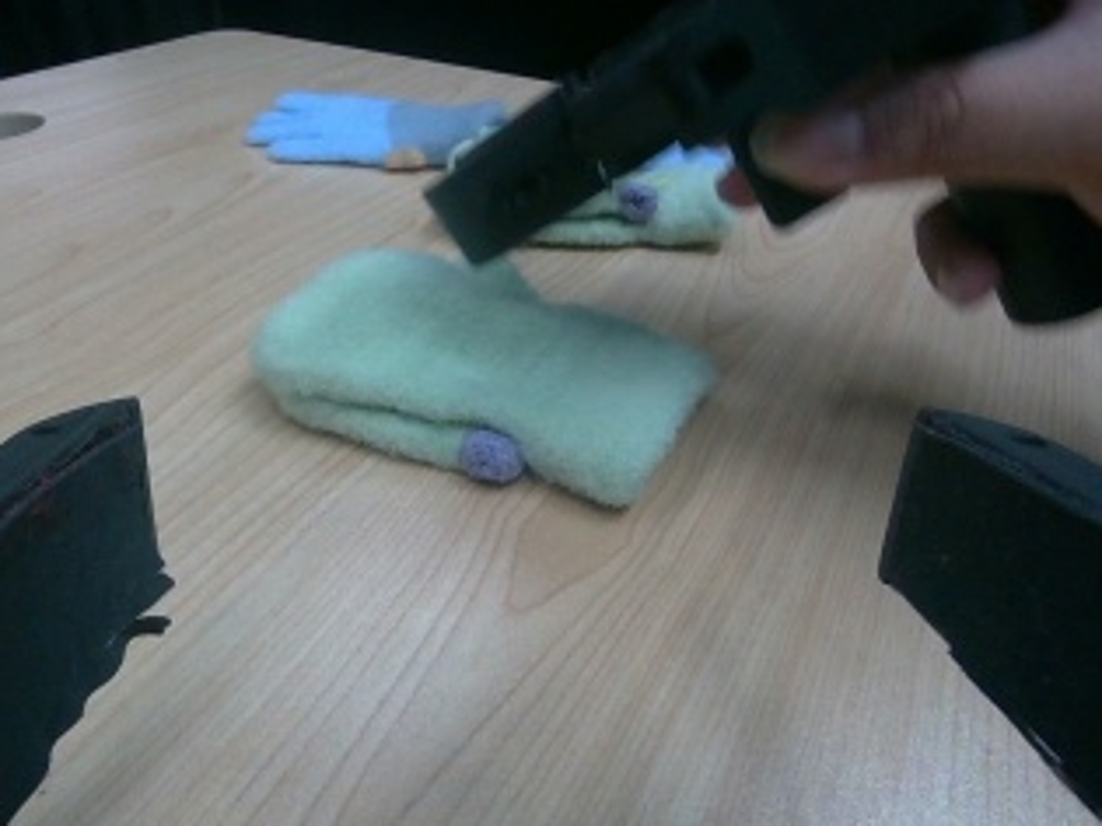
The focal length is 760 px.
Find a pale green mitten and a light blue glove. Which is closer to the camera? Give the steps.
Pale green mitten: pixel (418, 358), depth ≈ 19.0 cm
Light blue glove: pixel (390, 134), depth ≈ 36.1 cm
Compare the depths: 19.0 < 36.1
Answer: pale green mitten
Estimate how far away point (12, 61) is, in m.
1.31
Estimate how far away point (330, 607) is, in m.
0.16
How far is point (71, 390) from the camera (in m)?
0.21
